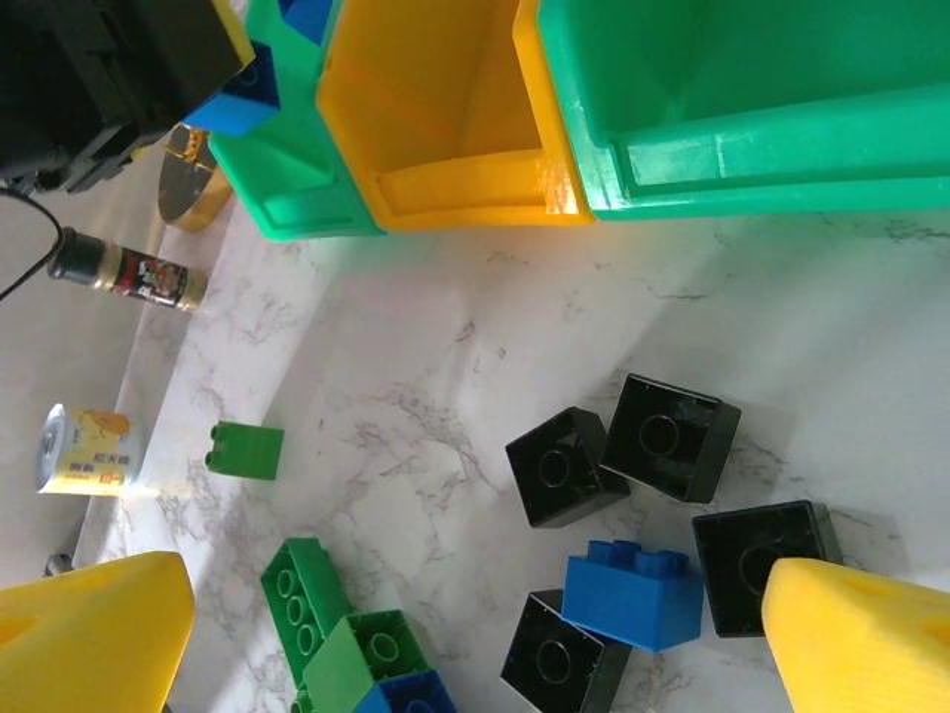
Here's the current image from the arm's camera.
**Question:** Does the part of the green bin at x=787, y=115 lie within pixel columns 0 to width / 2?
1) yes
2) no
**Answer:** 2

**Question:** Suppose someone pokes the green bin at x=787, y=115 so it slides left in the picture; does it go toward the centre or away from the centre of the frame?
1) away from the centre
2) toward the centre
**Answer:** 2

